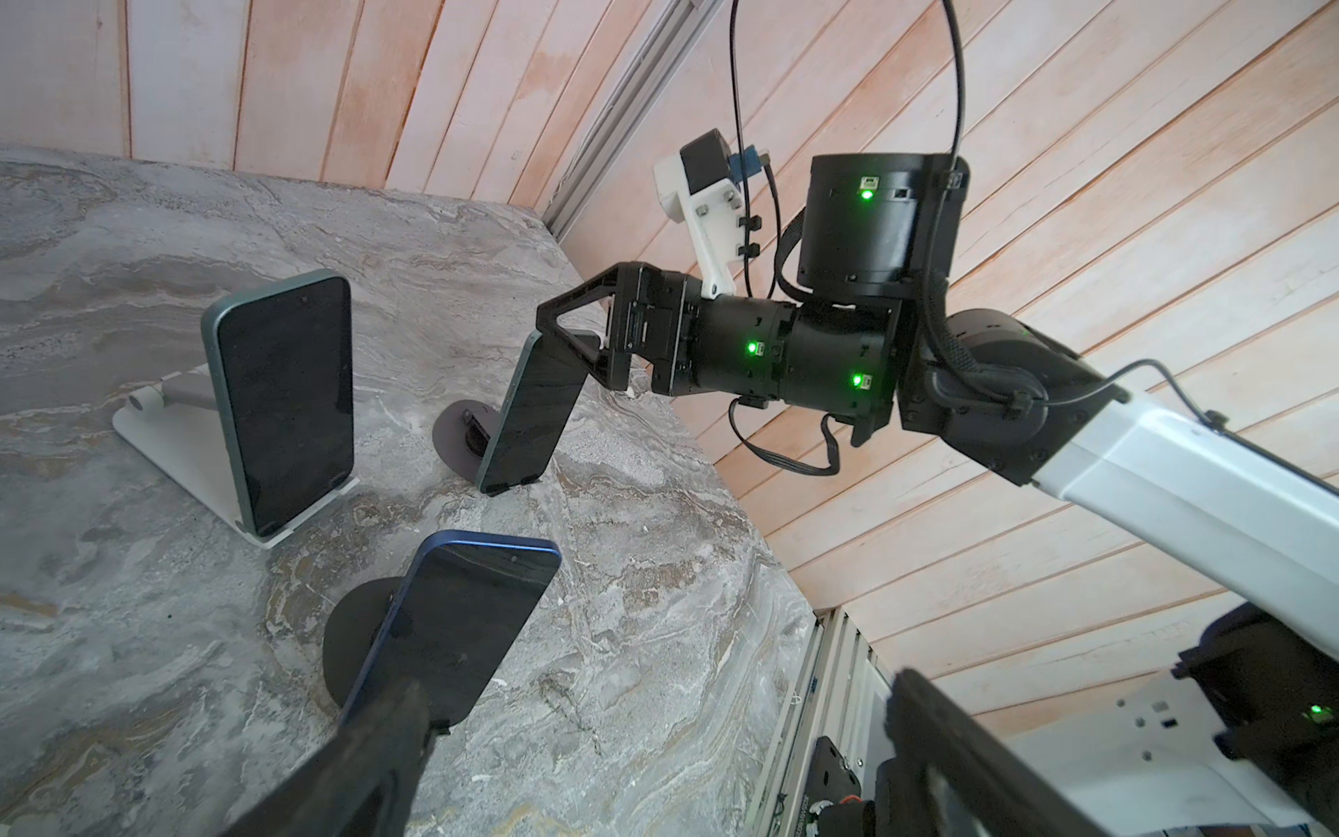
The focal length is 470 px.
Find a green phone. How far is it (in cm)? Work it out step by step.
Position in the image: (276, 333)
Edges: (220, 418), (351, 391)
Size in the image = √((351 - 220)² + (418 - 391)²) = 134 px
True size ≈ 6.8 cm
Distance from the camera = focal length · true size / size in the image = 470 · 6.8 / 134 = 23.9 cm
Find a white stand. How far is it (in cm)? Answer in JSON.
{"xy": [174, 431], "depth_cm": 28.5}
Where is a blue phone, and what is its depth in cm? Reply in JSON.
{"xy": [476, 579], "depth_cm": 23.0}
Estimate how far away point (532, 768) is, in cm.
32.8
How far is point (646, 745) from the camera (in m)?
0.394
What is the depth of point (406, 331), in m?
0.447
